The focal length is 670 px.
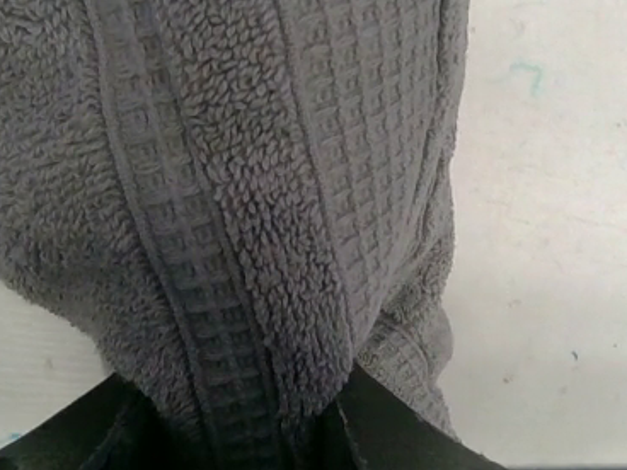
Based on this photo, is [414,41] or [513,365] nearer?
[414,41]

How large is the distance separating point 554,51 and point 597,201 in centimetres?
6.2

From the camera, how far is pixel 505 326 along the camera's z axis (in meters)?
0.249

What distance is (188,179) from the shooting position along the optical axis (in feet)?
0.258

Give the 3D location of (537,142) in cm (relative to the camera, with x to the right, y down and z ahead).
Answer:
(7.2, -3.0, 21.5)

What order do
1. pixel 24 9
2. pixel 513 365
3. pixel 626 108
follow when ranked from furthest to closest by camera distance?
1. pixel 513 365
2. pixel 626 108
3. pixel 24 9

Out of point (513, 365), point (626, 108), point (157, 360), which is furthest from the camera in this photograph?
point (513, 365)

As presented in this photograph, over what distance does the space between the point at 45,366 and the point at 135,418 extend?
0.118m

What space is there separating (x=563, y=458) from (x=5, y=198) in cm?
28.4

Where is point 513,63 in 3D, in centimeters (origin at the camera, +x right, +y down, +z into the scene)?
(6.0, -5.1, 19.8)

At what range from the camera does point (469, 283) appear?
233 mm

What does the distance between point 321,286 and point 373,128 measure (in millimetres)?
22

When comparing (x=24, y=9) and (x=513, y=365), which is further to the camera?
(x=513, y=365)

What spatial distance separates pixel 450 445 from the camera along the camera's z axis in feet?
0.265

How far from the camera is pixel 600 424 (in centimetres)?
29.8

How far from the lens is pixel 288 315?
8.9cm

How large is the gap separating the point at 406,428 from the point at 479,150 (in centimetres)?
13.8

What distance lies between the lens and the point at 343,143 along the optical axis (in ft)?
0.276

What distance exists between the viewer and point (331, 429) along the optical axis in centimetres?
8.9

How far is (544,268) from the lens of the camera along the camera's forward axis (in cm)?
24.2

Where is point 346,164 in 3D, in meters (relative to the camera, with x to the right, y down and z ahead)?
(0.004, -0.009, 0.085)

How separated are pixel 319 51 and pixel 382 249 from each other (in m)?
0.030

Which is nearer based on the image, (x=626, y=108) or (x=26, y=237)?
(x=26, y=237)
